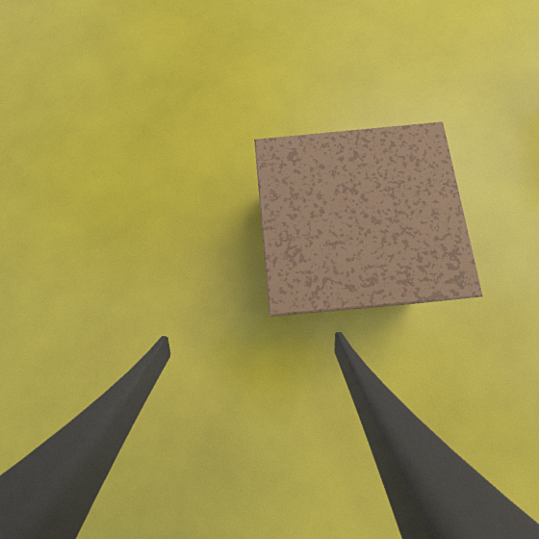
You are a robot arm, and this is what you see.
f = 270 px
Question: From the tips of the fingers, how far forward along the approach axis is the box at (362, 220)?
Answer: 1.0 inches

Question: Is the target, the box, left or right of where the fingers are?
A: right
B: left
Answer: A

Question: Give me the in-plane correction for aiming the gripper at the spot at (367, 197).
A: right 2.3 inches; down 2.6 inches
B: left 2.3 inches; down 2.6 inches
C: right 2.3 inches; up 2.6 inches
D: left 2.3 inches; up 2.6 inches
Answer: C

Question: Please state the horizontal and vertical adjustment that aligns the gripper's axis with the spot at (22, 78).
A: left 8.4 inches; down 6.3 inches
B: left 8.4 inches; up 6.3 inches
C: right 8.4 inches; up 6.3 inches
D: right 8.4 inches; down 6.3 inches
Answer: B

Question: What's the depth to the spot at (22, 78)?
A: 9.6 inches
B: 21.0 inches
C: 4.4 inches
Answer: A

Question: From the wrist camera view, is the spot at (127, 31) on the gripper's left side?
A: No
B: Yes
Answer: B

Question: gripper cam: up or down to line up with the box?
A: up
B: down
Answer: A

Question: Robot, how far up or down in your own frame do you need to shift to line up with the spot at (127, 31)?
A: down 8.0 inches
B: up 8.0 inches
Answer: B

